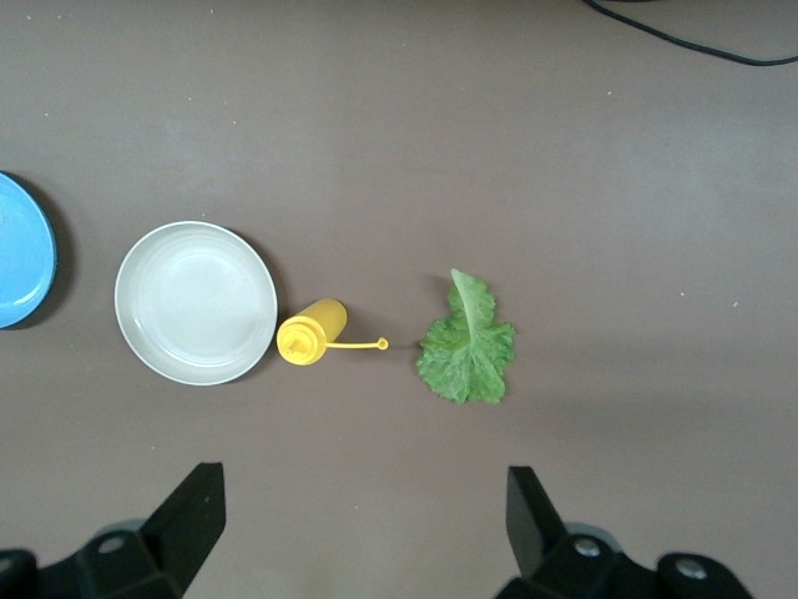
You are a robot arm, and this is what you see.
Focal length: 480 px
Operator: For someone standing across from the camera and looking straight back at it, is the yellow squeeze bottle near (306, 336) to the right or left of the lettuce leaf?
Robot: right
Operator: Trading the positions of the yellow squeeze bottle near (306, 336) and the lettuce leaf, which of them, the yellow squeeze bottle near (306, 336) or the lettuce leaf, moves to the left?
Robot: the lettuce leaf
